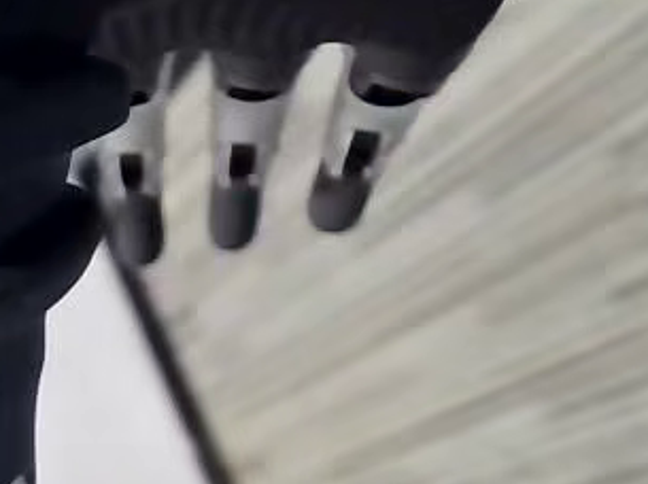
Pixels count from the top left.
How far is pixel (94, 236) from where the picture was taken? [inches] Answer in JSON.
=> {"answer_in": 3}
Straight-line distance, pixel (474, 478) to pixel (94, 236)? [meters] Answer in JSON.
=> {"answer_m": 0.67}
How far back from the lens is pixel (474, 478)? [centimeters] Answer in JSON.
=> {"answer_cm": 67}
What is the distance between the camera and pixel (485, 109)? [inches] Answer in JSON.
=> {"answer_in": 27}
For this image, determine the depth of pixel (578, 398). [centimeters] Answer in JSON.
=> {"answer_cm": 64}
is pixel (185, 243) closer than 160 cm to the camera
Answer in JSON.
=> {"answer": true}
